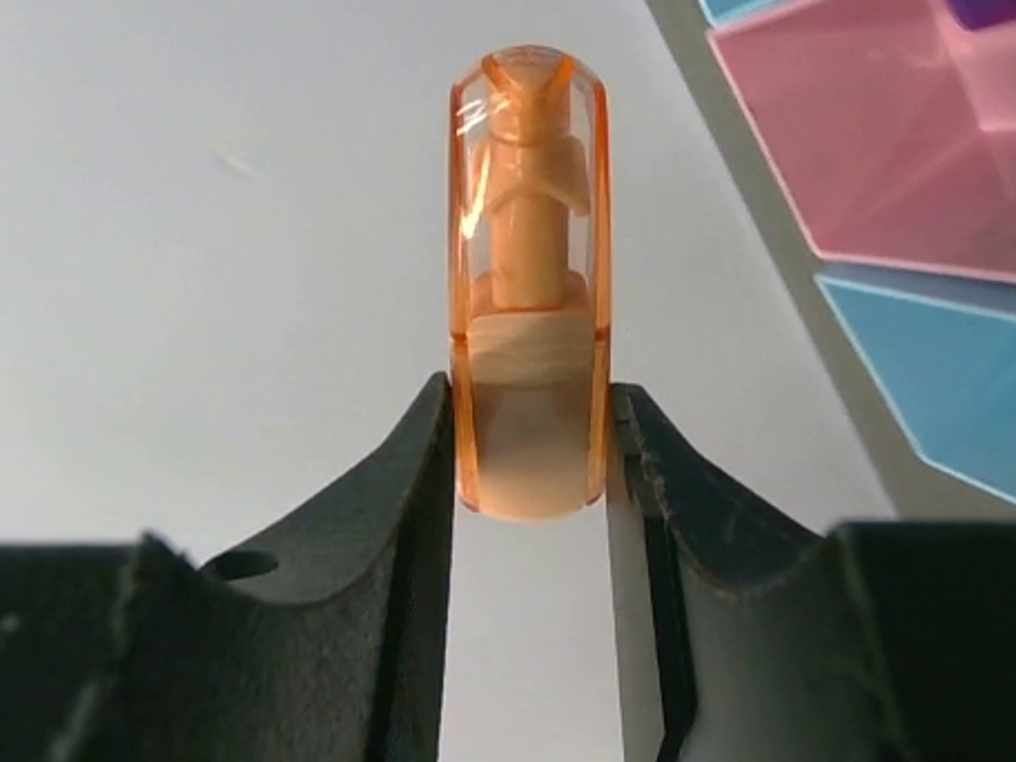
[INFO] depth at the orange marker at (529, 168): 0.124 m
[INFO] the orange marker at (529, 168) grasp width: 0.024 m
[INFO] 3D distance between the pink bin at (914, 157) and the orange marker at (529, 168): 0.181 m
